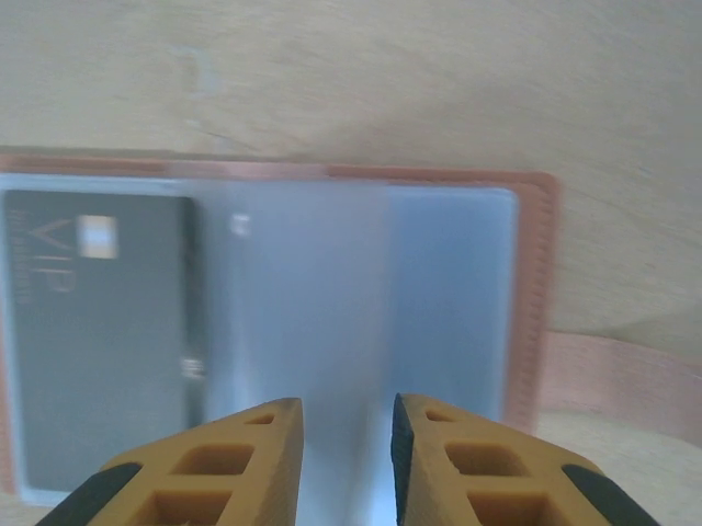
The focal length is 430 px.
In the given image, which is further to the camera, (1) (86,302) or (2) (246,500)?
(1) (86,302)

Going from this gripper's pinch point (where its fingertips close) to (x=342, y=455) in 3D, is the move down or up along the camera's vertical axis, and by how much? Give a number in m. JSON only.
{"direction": "down", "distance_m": 0.021}

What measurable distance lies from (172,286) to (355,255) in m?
0.05

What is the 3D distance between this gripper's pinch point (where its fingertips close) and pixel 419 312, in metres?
0.03

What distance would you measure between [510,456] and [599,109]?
0.284 ft

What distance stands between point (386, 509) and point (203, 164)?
109 millimetres

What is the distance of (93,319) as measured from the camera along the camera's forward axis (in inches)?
4.59

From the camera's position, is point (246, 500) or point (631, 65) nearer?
point (246, 500)

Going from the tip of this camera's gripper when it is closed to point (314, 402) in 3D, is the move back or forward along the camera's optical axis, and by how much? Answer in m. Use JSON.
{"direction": "forward", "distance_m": 0.026}

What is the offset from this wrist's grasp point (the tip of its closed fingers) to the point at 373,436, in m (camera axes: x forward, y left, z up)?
(0.026, -0.006, -0.015)

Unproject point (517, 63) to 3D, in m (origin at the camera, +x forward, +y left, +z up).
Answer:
(0.107, -0.042, 0.049)

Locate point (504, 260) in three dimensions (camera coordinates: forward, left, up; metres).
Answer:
(0.109, -0.039, 0.000)

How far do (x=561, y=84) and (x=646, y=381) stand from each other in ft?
0.27

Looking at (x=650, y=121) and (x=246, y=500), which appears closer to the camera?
(x=246, y=500)

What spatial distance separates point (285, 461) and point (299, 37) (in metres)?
0.10

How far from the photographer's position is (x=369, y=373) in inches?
4.62

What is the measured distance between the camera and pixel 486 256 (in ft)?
0.35

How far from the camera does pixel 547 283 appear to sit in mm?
114

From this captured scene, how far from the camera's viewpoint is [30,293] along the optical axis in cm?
11.7

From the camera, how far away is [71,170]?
0.12 m

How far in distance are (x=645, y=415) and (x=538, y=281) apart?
0.161ft

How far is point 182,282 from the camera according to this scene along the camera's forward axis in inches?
4.49

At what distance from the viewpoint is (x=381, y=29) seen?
10.8cm

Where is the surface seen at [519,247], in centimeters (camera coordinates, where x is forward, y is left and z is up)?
(11.2, -4.4, 0.3)

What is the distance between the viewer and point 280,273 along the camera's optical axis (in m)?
0.12
